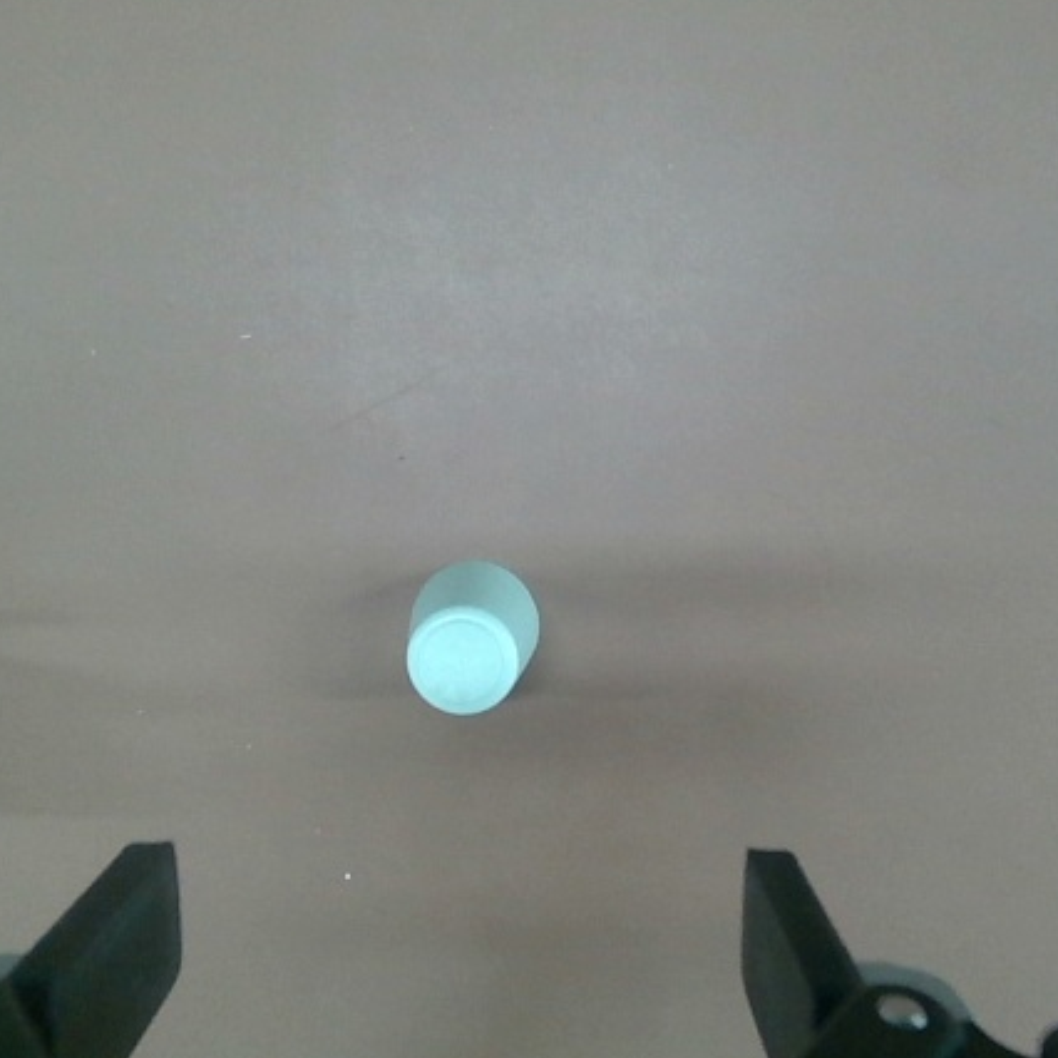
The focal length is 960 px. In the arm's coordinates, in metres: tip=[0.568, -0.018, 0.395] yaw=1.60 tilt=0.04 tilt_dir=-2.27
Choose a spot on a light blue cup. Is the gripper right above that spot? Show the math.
Light blue cup: at (475, 619)
Spot straight below the gripper: (529, 563)
Gap right in the picture: about -0.024 m
Gap up in the picture: about -0.016 m
Picture right, in the arm's axes = (cos(yaw), sin(yaw)) = (cos(1.60), sin(1.60)) = (-0.029, 1.000)
Picture up, in the arm's axes = (-sin(yaw), cos(yaw)) = (-1.000, -0.029)
Move = gap right * picture right + gap up * picture up = -0.024 * (-0.029, 1.000) + (-0.016) * (-1.000, -0.029) = (0.017, -0.024) m
New position = tip + move = (0.568, -0.018) + (0.017, -0.024) = (0.585, -0.042) m
Length of the move = sqrt(0.017^2 + (-0.024)^2) = 0.029 m
Lined up (within 0.02 m)? 0.029 >= 0.02, so no
